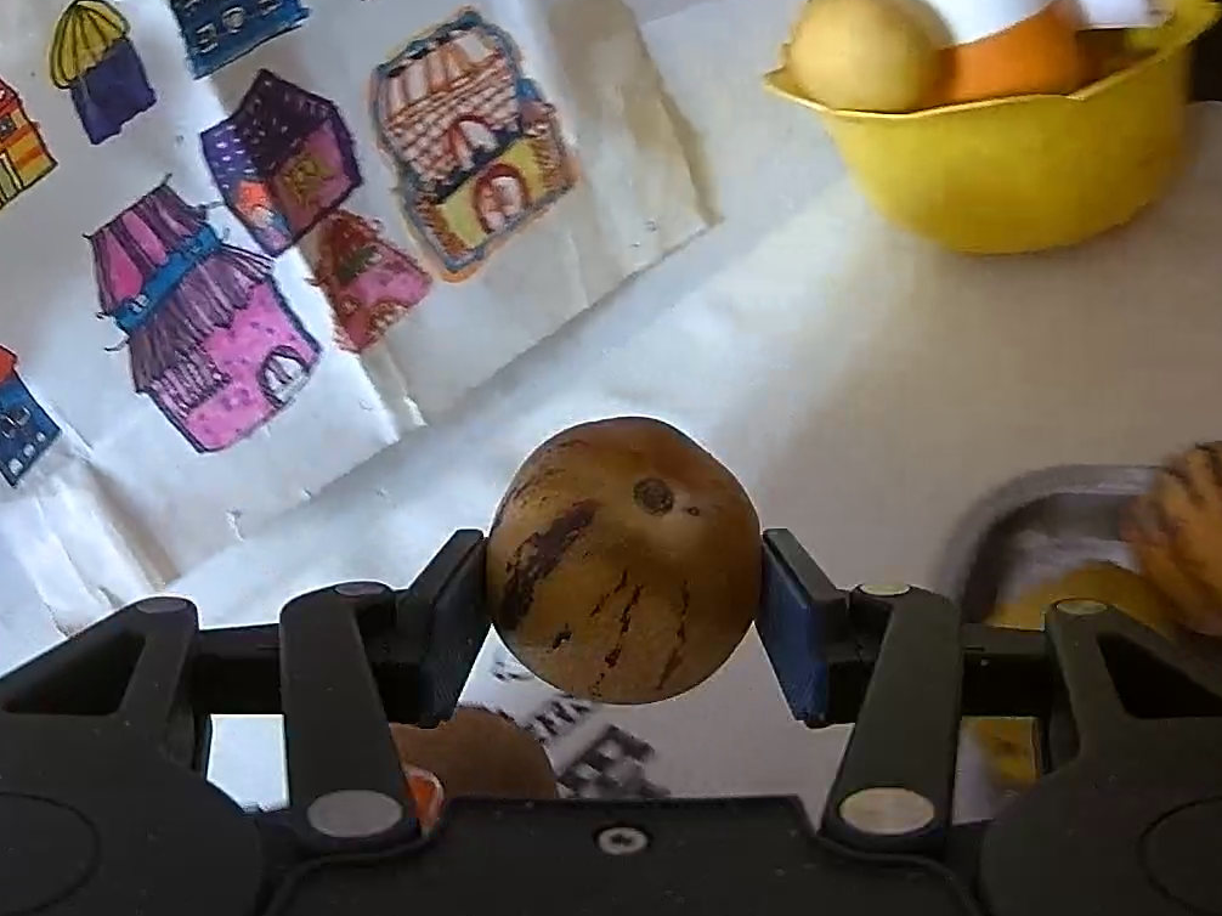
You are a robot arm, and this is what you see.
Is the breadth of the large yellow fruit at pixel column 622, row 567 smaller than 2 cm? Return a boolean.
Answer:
False
